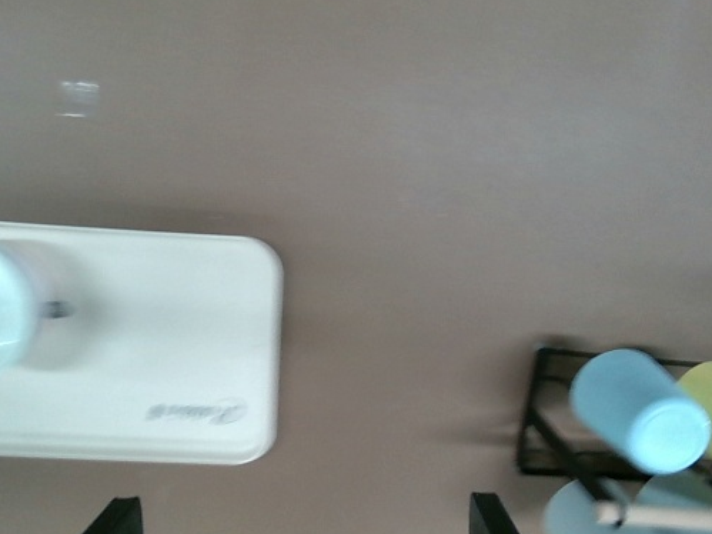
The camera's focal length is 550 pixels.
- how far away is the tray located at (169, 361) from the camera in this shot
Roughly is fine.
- I'd say 51 centimetres.
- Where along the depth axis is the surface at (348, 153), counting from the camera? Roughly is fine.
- Depth: 49 centimetres.
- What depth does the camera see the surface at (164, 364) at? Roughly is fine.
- Maybe 51 centimetres.
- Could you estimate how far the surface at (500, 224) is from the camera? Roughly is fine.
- It's roughly 51 centimetres from the lens.
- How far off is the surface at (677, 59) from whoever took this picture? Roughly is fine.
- The camera is 49 centimetres from the surface at (677, 59).
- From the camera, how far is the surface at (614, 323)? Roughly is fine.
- Approximately 53 centimetres.
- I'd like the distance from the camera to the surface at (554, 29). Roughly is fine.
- The surface at (554, 29) sits about 48 centimetres away.
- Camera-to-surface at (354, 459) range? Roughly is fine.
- Around 54 centimetres.
